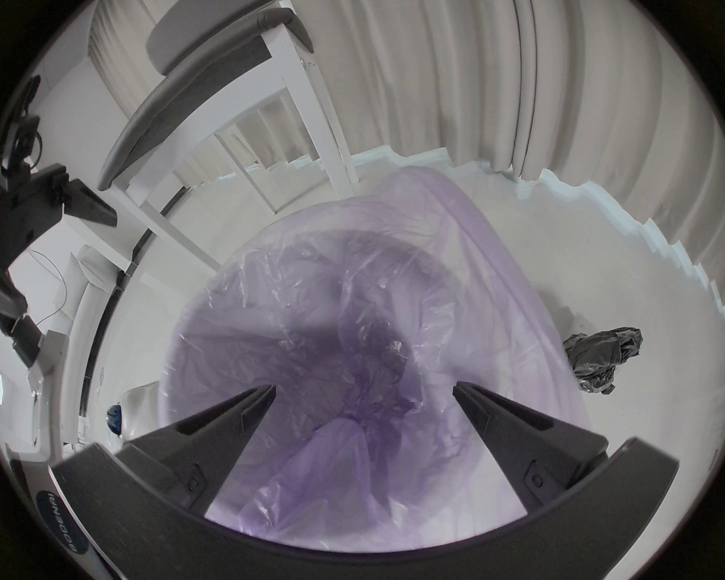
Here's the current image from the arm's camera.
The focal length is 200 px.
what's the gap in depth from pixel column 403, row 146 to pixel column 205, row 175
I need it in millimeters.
The extra depth of pixel column 205, row 175 over pixel column 403, row 146 is 859 millimetres.
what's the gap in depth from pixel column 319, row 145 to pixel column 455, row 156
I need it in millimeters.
The extra depth of pixel column 455, row 156 over pixel column 319, row 145 is 284 millimetres.
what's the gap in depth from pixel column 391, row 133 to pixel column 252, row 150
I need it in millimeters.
The extra depth of pixel column 252, row 150 over pixel column 391, row 133 is 314 millimetres.
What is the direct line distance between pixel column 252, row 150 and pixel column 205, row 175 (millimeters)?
The vector from pixel column 252, row 150 to pixel column 205, row 175 has a length of 1106 millimetres.
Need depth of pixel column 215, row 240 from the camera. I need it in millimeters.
The image puts pixel column 215, row 240 at a depth of 755 millimetres.
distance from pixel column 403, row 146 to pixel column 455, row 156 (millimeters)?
Taking depth into account, pixel column 403, row 146 and pixel column 455, row 156 are 173 millimetres apart.
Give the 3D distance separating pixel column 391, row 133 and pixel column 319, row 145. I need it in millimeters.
A string stretched from pixel column 391, row 133 to pixel column 319, row 145 would measure 521 millimetres.
